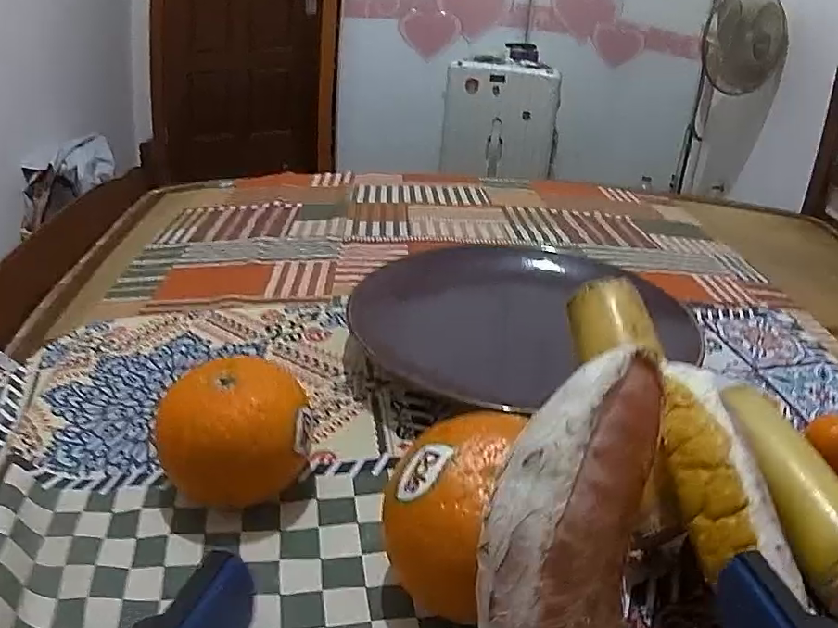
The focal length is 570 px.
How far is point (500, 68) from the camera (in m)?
1.576
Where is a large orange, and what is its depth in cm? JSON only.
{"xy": [437, 498], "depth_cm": 15.4}
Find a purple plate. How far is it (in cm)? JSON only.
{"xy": [463, 322], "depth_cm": 32.5}
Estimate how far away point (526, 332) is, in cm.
32.0
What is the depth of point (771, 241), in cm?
124.0
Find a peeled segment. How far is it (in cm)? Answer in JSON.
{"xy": [565, 502], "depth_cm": 12.6}
